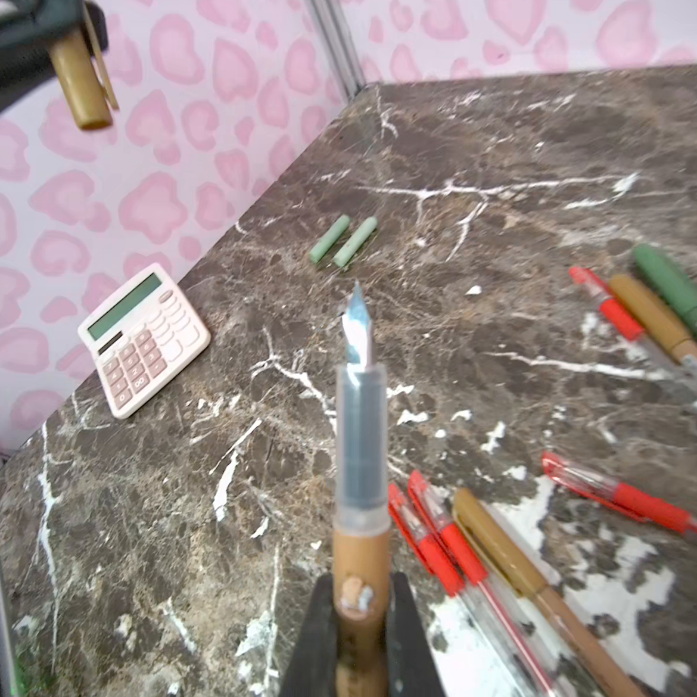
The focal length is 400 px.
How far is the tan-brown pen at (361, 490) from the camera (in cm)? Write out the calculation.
Actual span: about 1.0 cm
Edges: (335, 490), (386, 490)
Apparent span = 386 - 335 = 51 px
Distance = focal length * actual span / apparent span = 400 * 1.0 / 51 = 7.8 cm
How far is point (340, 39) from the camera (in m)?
0.631
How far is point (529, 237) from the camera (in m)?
0.327
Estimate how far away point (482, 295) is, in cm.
31.4
